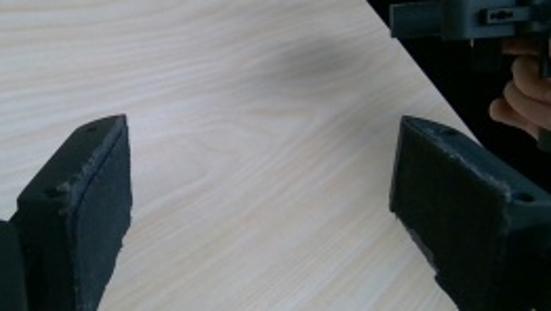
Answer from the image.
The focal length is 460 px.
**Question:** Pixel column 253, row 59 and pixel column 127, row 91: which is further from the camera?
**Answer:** pixel column 253, row 59

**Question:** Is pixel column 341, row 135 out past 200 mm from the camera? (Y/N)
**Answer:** Y.

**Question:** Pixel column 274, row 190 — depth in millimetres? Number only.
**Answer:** 306

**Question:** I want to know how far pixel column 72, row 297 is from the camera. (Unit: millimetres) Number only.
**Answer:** 69

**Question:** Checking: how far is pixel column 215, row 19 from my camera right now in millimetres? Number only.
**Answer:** 356

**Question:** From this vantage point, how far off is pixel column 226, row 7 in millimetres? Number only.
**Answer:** 372

